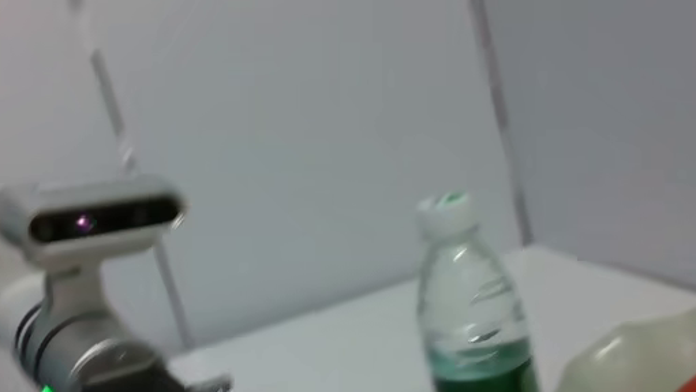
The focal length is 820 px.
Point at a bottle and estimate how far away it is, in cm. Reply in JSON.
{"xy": [471, 314], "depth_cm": 44.7}
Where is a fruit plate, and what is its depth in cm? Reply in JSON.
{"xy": [613, 389], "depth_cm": 50.4}
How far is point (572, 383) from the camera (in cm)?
49.4
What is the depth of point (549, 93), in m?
0.819
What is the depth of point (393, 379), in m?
0.678
